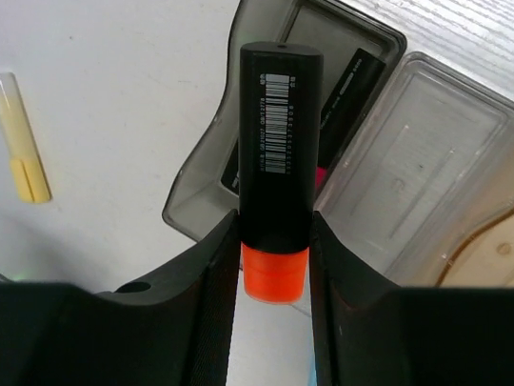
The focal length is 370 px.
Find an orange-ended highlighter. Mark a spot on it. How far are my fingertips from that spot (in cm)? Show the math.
Where the fingertips would meet: pixel (276, 219), depth ≈ 14.9 cm
Orange-ended highlighter: pixel (280, 74), depth ≈ 10.7 cm
Ahead = object depth - fingertip depth = 10.7 - 14.9 = -4.2 cm
Right of the fingertips ≈ 0.3 cm
Down from the fingertips ≈ -4.6 cm
Straight-line distance = √(ahead² + right² + down²) = √((-4.2)² + 0.3² + (-4.6)²) = 6.2 cm
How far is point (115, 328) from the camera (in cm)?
4.4
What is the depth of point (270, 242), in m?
0.14
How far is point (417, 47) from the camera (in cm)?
22.0
